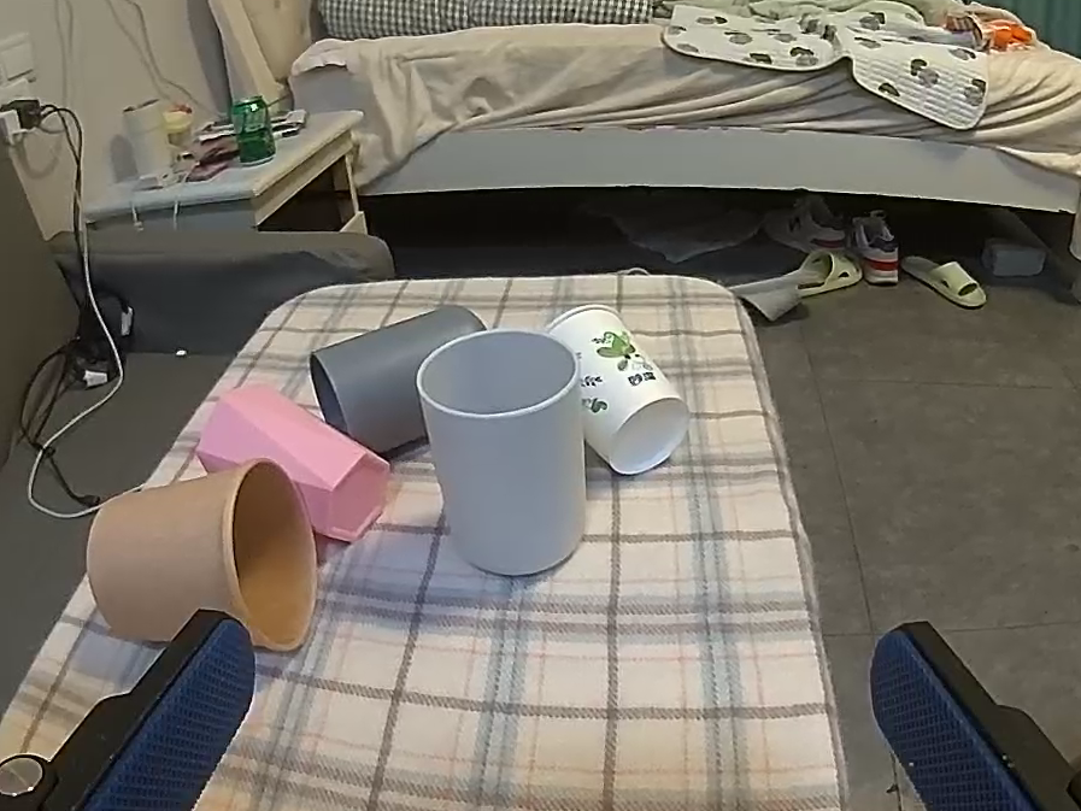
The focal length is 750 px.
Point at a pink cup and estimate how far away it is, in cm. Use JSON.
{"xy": [335, 474], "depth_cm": 36.0}
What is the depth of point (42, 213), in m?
1.023
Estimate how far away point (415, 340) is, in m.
0.431
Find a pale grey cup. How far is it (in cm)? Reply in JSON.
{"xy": [495, 393], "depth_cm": 36.1}
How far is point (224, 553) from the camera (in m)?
0.276
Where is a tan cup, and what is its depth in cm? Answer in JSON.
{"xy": [221, 540], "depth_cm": 27.8}
